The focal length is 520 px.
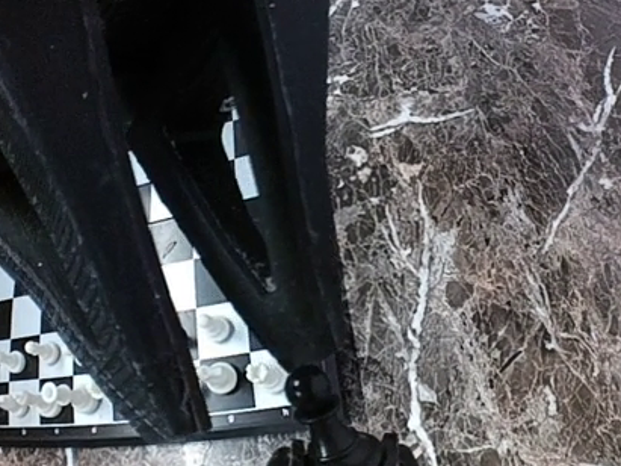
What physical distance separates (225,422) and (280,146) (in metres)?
0.23

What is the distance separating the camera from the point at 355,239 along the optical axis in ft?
1.02

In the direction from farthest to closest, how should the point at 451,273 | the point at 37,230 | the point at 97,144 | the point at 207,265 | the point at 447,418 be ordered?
the point at 451,273 → the point at 447,418 → the point at 207,265 → the point at 37,230 → the point at 97,144

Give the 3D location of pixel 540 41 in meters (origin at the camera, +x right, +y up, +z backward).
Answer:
(0.166, 0.138, -0.331)

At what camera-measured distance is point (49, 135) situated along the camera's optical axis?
0.177 ft

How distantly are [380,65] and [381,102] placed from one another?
0.03m

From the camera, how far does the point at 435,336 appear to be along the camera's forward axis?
278 mm

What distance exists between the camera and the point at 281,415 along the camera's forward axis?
0.873ft

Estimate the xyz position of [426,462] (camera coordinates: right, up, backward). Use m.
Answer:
(0.060, -0.123, -0.254)

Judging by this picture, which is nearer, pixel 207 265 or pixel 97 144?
pixel 97 144

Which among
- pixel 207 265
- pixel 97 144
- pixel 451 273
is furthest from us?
pixel 451 273

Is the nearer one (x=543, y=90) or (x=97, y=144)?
(x=97, y=144)

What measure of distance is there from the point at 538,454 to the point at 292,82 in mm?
245

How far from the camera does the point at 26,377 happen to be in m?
0.32

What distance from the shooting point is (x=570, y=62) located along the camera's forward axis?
0.32 m

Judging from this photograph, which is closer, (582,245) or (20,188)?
(20,188)

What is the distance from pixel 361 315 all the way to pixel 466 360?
0.07m

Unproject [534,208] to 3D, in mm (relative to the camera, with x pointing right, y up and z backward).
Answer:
(133, 14, -289)

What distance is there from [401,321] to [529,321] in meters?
0.07

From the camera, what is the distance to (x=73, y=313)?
71mm

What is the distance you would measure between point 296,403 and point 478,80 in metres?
0.30

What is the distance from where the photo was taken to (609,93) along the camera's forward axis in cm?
30.2

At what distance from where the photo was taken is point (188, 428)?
0.06 metres
